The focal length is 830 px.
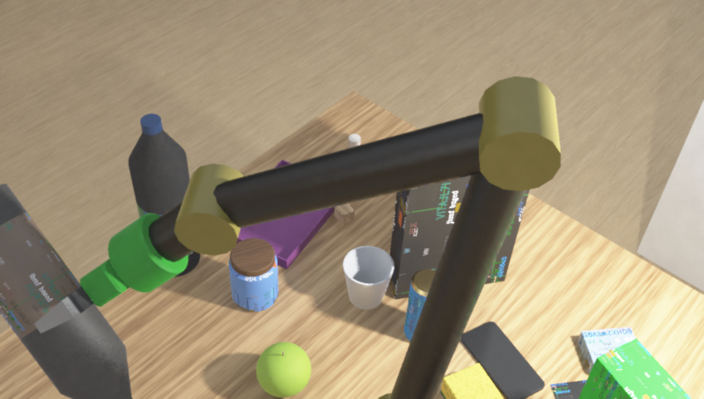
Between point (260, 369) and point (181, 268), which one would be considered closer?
point (181, 268)

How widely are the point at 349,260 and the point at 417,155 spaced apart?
25.86 inches

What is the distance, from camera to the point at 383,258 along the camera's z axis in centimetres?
136.7

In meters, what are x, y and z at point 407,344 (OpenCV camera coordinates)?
(0.089, 0.232, 1.332)

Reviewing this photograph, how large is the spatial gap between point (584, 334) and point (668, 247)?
4.821 feet

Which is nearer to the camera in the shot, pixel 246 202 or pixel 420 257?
pixel 246 202

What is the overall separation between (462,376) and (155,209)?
0.54 m

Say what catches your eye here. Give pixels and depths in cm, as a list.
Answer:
- cup (367, 271): 139.6 cm
- phone (502, 362): 130.7 cm
- block (344, 214): 148.9 cm
- jar (253, 274): 129.3 cm

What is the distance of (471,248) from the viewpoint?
0.77 m

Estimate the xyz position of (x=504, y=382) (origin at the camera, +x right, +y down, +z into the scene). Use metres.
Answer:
(0.235, 0.282, 1.280)

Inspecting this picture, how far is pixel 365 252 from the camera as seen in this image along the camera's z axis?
53.97 inches

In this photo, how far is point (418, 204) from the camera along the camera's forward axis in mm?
1232

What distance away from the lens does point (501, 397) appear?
4.022 feet

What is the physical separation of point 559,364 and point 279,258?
492mm

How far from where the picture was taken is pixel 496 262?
1.38 metres

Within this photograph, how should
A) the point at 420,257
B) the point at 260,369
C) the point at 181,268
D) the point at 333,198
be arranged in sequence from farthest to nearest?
the point at 420,257
the point at 260,369
the point at 181,268
the point at 333,198

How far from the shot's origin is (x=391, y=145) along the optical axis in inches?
29.03

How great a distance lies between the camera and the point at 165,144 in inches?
48.57
